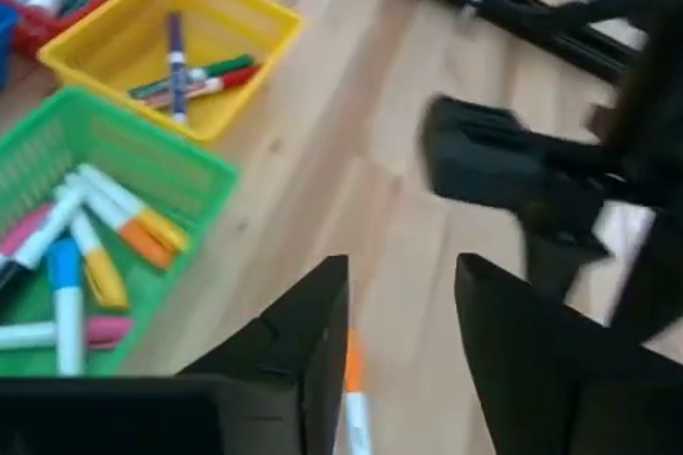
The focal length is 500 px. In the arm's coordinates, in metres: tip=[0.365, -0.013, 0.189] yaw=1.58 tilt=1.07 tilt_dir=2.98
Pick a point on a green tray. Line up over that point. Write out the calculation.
Green tray: pixel (8, 204)
Going straight down, the gripper lands: below the image
Offset right in the image ≈ -0.159 m
Offset up in the image ≈ 0.109 m
Image right, in the arm's axes = (cos(yaw), sin(yaw)) = (cos(1.58), sin(1.58)) = (-0.009, 1.000)
Image up, in the arm's axes = (-sin(yaw), cos(yaw)) = (-1.000, -0.009)
Move = offset right × image right + offset up × image up = -0.159 × (-0.009, 1.000) + 0.109 × (-1.000, -0.009) = (-0.108, -0.160) m
New position = tip + move = (0.365, -0.013) + (-0.108, -0.160) = (0.257, -0.173) m
Distance to move = √((-0.108)² + (-0.160)²) = 0.193 m
Lined up already (within 0.02 m)? 0.193 ≥ 0.02, so no
